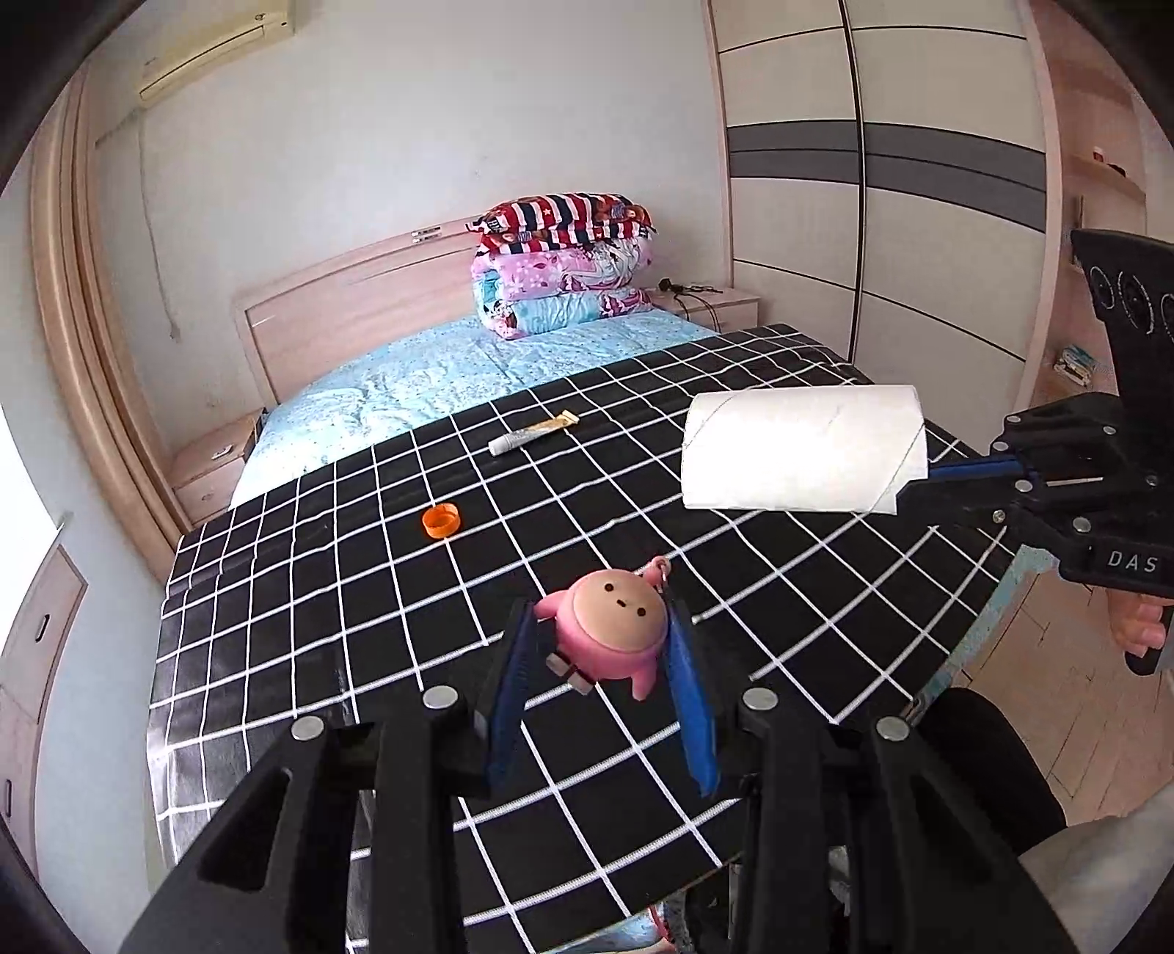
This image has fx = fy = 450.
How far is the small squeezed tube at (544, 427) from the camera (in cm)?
45.5
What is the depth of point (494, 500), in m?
0.371
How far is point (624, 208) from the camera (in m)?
1.432
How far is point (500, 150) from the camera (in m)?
1.424
